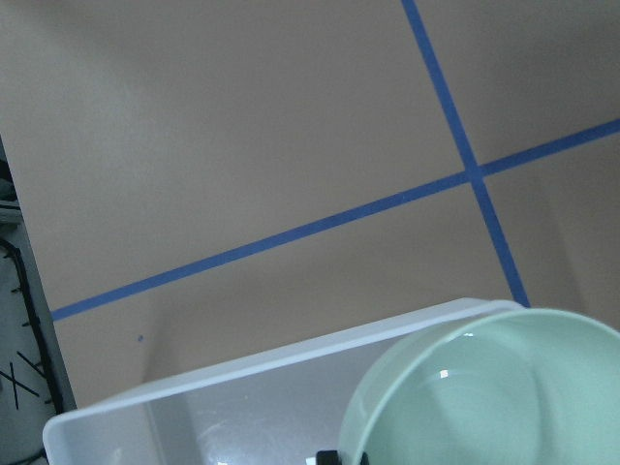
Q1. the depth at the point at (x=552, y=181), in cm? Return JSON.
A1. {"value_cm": 34.8}

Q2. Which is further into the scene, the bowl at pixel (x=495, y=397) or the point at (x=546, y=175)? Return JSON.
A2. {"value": "point at (x=546, y=175)"}

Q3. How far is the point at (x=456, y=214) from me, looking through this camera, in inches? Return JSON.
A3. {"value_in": 14.2}

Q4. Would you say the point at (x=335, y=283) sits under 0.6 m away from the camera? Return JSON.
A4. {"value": true}

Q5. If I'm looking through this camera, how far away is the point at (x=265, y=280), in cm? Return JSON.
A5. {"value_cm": 38.7}

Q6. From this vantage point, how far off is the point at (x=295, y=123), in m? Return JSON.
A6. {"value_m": 0.384}

